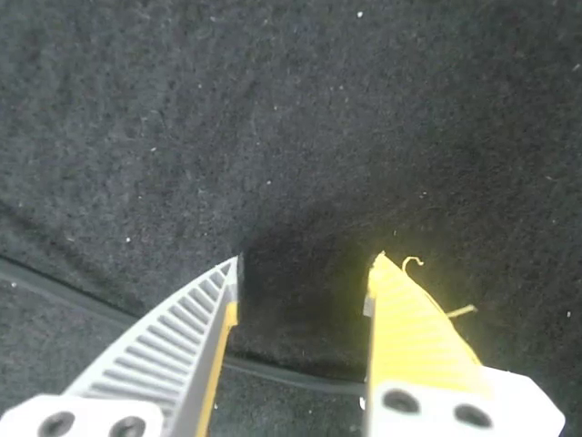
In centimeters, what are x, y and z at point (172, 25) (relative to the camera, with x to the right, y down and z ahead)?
(-2.8, -4.9, 10.9)

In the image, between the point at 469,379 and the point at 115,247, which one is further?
the point at 115,247

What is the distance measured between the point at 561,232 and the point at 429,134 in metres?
0.053

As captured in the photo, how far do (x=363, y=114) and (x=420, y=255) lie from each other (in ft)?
0.153

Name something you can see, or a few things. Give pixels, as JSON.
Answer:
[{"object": "thin black cable", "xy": [296, 373]}]

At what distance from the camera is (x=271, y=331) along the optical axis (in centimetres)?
13.2

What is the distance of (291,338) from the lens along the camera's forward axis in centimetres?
13.3

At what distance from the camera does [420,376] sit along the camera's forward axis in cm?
7.6

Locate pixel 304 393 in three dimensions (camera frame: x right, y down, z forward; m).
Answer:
(0.008, 0.060, 0.138)

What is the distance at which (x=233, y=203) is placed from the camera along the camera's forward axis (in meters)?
0.121

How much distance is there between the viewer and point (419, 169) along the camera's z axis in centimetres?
12.0

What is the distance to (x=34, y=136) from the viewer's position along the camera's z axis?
4.54 inches

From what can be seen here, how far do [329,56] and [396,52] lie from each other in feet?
0.059

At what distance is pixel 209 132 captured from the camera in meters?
0.116

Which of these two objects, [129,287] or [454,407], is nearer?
[454,407]

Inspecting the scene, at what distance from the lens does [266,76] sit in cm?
11.2

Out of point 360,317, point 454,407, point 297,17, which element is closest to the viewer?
point 454,407

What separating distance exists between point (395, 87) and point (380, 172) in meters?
0.024
